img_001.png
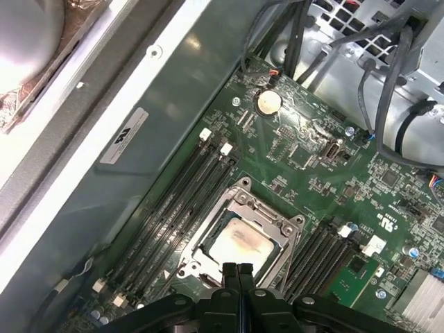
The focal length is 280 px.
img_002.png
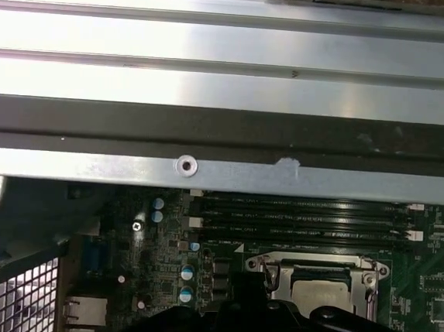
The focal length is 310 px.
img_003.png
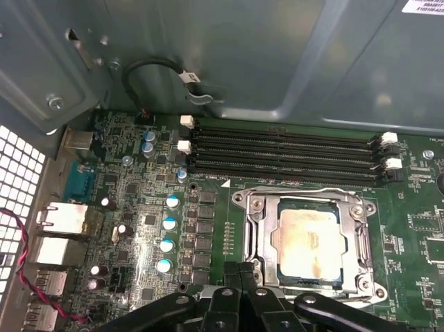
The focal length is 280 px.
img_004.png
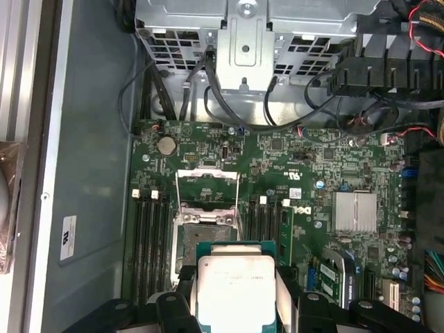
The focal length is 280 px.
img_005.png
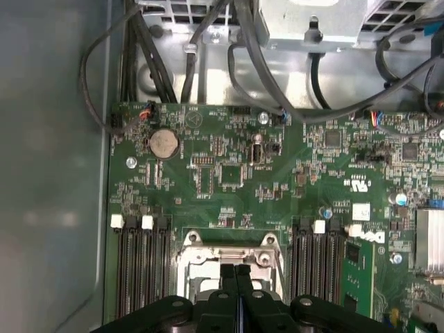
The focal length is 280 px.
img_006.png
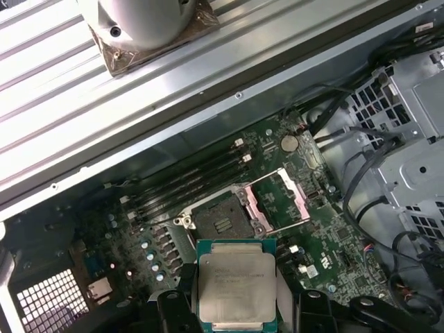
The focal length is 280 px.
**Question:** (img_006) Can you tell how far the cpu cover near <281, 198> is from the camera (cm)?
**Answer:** 32.7 cm.

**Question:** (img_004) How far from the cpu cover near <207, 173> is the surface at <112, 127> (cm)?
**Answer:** 10.8 cm.

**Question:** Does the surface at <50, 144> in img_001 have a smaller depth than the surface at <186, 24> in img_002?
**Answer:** Yes.

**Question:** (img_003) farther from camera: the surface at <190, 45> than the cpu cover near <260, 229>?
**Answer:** No.

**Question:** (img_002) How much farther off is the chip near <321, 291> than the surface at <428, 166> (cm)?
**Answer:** 13.7 cm.

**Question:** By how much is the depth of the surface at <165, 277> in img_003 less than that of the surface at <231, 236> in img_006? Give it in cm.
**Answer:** 14.7 cm.

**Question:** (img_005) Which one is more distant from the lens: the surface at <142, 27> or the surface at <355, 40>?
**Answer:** The surface at <142, 27>.

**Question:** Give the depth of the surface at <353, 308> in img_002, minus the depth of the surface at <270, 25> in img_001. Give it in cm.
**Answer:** -4.2 cm.

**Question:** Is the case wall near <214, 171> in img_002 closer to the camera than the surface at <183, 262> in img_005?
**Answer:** Yes.

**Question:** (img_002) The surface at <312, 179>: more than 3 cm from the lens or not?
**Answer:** Yes.

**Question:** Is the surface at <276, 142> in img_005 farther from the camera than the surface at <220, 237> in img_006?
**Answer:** No.

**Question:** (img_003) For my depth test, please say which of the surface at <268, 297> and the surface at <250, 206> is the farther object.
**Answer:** The surface at <250, 206>.

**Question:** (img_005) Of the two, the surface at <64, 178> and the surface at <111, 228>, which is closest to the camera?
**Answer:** The surface at <64, 178>.

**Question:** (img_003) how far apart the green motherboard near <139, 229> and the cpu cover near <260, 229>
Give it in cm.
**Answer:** 8.0 cm.

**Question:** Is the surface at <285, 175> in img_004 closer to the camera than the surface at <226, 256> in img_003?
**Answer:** No.

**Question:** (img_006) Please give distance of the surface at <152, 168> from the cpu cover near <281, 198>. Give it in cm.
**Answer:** 15.7 cm.

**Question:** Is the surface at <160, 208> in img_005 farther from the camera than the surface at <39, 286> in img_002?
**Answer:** Yes.

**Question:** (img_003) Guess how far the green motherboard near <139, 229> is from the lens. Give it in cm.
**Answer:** 18.4 cm.

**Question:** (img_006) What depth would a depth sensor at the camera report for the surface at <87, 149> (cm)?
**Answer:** 18.4 cm.

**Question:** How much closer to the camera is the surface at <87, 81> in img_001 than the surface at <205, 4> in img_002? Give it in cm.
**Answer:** 16.3 cm.

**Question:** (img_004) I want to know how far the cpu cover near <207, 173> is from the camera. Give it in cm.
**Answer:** 30.7 cm.

